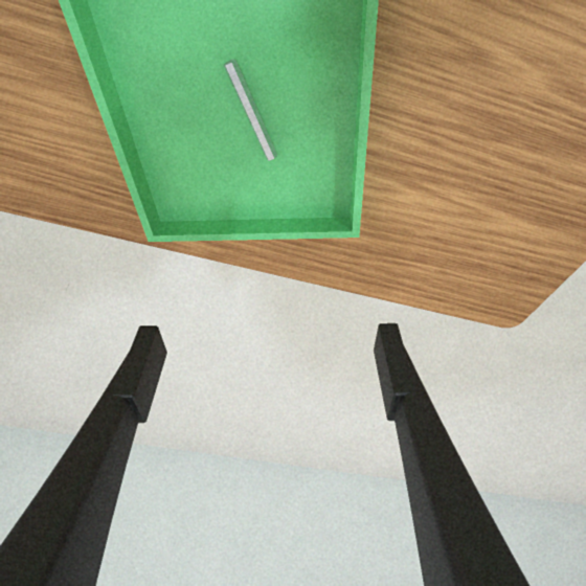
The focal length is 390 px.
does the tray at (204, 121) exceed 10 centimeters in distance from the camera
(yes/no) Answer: Yes
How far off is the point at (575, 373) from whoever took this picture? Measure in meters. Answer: 0.448 meters
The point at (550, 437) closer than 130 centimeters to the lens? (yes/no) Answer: Yes
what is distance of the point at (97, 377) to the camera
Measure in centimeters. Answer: 48.8 centimeters
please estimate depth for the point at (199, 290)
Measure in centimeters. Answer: 37.9 centimeters
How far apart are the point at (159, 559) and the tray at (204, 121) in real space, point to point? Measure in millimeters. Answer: 546 millimeters
